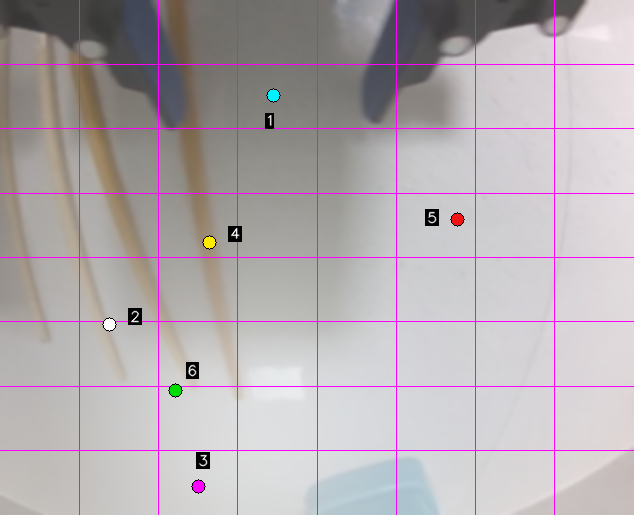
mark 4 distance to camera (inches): 5.5
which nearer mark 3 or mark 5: mark 5
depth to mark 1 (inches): 4.8
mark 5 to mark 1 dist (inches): 3.5
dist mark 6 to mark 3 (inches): 3.8
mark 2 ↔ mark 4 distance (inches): 2.7
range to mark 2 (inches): 5.9
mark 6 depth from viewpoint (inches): 6.6
